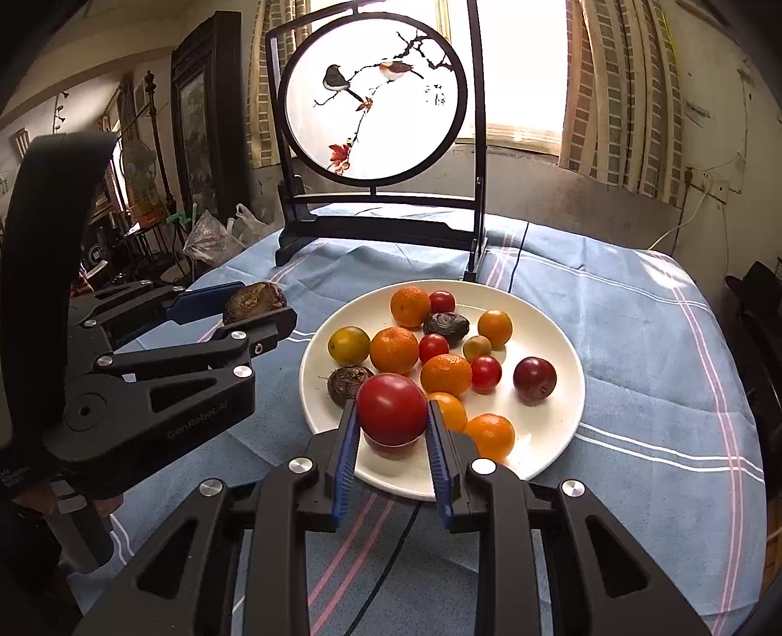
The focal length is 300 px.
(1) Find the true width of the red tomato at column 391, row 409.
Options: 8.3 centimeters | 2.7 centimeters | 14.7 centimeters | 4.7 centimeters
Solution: 2.7 centimeters
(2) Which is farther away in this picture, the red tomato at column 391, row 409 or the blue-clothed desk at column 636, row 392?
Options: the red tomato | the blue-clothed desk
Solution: the blue-clothed desk
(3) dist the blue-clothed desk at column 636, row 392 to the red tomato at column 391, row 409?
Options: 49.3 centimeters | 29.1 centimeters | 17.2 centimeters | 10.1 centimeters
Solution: 29.1 centimeters
